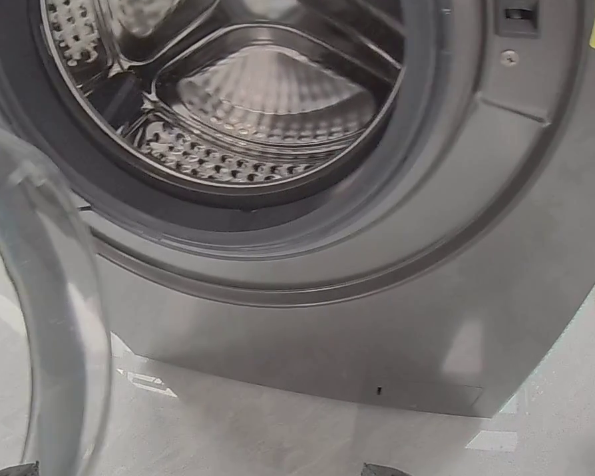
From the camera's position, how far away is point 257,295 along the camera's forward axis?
0.342m

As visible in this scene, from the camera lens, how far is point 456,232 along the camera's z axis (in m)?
0.242

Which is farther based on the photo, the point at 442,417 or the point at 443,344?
the point at 442,417

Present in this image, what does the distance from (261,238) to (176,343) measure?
292 millimetres

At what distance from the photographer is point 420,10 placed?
6.23 inches

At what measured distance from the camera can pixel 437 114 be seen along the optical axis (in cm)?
19.3

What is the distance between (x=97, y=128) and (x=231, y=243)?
191 mm

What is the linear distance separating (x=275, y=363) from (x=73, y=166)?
342 millimetres

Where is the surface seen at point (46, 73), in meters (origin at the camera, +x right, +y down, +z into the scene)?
(-0.217, -0.165, 0.256)

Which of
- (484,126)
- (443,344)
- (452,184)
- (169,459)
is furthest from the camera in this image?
(169,459)

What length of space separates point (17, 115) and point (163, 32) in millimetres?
297

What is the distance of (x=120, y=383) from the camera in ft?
1.813

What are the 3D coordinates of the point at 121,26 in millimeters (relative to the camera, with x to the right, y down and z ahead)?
(-243, -337, 454)

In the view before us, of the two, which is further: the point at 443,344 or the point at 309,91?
the point at 309,91

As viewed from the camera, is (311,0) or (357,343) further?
(311,0)

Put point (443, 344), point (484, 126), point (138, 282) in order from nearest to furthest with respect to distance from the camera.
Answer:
point (484, 126)
point (443, 344)
point (138, 282)

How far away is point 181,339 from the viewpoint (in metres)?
0.466

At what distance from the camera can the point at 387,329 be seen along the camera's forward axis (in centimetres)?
33.4

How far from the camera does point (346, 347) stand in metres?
0.374

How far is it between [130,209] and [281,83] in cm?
29.6

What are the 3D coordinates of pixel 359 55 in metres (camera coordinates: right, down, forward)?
(0.087, -0.233, 0.443)

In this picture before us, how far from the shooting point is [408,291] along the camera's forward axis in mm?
289

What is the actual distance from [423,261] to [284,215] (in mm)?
113
